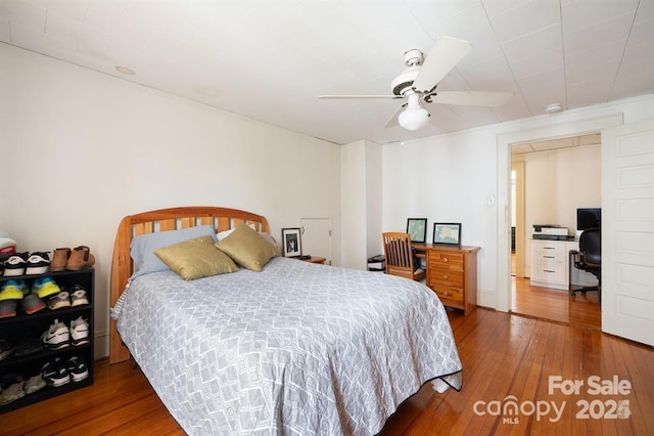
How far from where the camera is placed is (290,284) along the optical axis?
76.9 inches

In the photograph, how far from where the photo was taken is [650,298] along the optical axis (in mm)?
2562

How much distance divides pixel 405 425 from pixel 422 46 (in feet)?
7.81

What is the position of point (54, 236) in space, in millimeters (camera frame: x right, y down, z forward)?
(-2048, 142, 2104)

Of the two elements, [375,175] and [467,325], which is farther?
[375,175]

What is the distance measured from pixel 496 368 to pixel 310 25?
9.17 feet

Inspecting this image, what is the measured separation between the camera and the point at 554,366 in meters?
2.21

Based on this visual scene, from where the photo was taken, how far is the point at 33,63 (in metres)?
2.02

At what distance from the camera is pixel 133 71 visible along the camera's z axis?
7.43ft

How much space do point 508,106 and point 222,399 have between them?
3.58 metres

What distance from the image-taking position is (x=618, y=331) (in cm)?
275

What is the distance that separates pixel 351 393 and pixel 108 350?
223 cm

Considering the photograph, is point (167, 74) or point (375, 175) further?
point (375, 175)

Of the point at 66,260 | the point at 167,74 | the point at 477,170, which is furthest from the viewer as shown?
the point at 477,170

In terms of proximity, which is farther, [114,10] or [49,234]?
[49,234]

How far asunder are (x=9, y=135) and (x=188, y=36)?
1.43 metres

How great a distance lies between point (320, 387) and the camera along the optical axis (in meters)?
1.08

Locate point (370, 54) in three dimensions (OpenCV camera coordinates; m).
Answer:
(0.31, -1.17, 2.00)

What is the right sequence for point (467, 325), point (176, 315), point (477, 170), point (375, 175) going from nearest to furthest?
point (176, 315) → point (467, 325) → point (477, 170) → point (375, 175)

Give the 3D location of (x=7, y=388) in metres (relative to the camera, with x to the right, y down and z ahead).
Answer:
(-2.01, 1.07, 1.76)

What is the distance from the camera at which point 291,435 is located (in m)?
0.98

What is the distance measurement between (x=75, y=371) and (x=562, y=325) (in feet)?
14.6

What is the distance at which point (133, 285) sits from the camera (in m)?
2.10
